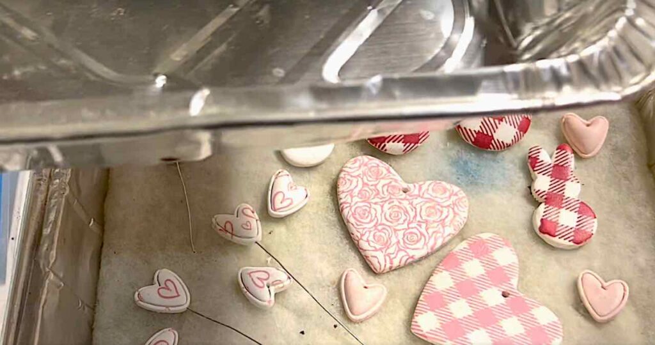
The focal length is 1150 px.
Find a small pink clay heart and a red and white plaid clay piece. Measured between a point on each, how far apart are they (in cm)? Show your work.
Small pink clay heart: pixel (602, 295), depth ≈ 42.1 cm
Red and white plaid clay piece: pixel (560, 199), depth ≈ 43.6 cm
Offset across the image ≈ 3.7 cm
Depth offset = 43.6 - 42.1 = 1.5 cm
Total distance = √(offset across the image² + depth offset²) = √(3.7² + 1.5²) = 4.0 cm
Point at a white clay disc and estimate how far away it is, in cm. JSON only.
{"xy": [307, 155], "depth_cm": 44.4}
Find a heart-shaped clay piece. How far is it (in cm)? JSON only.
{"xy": [397, 213], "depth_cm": 43.1}
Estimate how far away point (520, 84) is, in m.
0.311
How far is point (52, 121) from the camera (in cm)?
29.5
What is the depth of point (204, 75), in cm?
35.3
